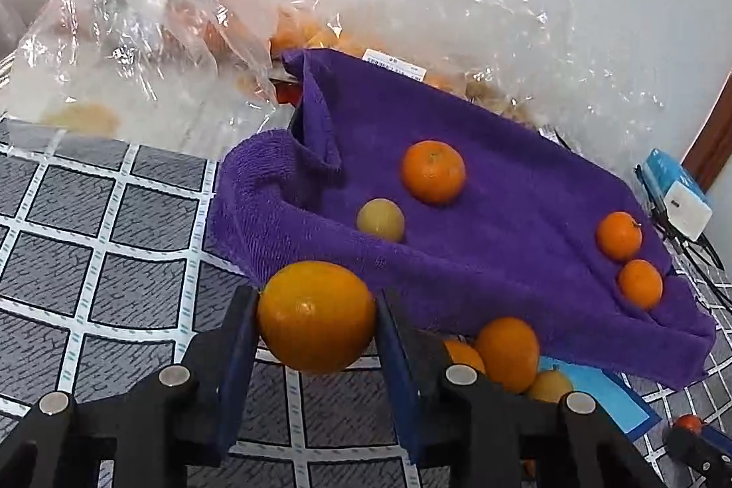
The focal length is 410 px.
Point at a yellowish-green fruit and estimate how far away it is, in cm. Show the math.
Pixel: (381, 220)
Edge pixels: (359, 210), (404, 225)
Apparent span = sqrt((404 - 359)^2 + (225 - 210)^2) = 47 px
Real span: about 2.3 cm
Depth = focal length * real span / apparent span = 410 * 2.3 / 47 = 20.1 cm
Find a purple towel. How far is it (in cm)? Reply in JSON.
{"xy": [489, 245], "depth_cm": 23.3}
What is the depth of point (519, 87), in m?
0.37
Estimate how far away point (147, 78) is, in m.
0.23
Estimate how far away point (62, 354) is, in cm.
11.7
